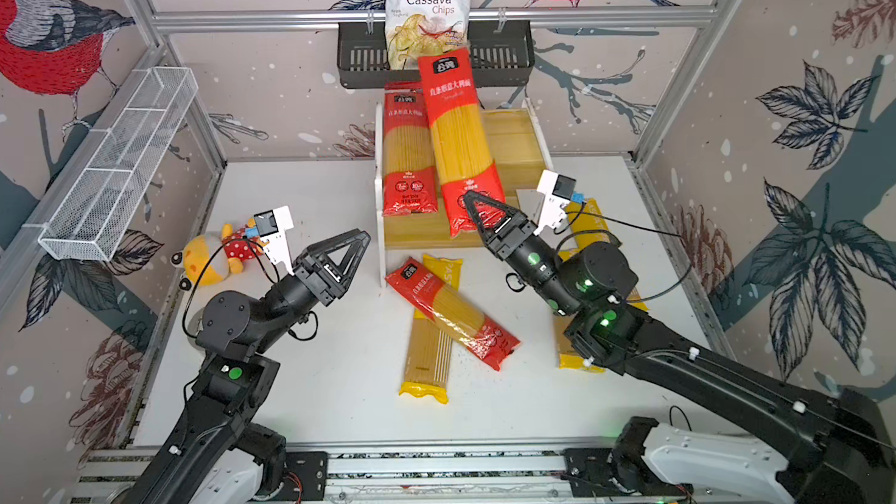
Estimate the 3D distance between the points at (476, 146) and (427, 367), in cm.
45.1
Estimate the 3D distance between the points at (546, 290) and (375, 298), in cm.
46.6
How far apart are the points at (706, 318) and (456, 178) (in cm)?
74.8
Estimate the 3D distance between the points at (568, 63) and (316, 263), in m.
0.823
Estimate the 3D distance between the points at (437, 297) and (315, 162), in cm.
56.3
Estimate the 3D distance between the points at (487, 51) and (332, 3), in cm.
34.8
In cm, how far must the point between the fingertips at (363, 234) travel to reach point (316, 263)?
9.3
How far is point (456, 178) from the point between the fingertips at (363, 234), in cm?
15.4
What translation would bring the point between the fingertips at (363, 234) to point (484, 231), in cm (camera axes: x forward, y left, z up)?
-2.1, -16.6, 0.6
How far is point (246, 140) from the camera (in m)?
1.228
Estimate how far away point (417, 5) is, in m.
0.869
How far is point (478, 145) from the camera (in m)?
0.642
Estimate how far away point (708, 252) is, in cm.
100.2
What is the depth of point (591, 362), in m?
0.543
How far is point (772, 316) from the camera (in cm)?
82.8
